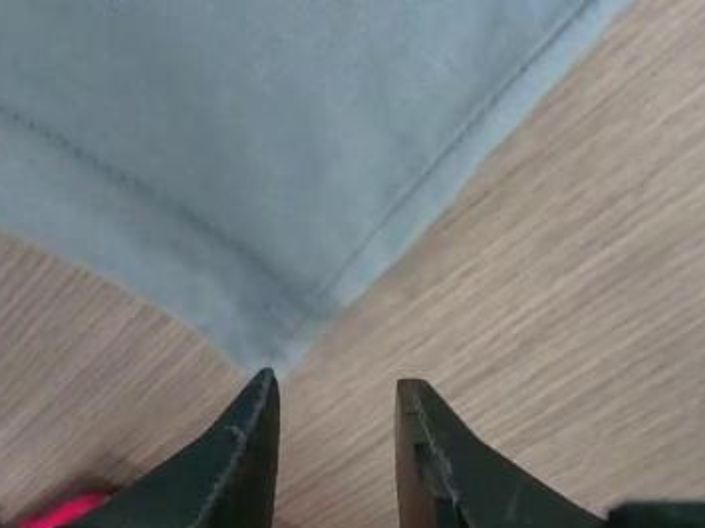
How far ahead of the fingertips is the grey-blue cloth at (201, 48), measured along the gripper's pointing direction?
2.8 centimeters.

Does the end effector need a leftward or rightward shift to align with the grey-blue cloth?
Left, no doubt.

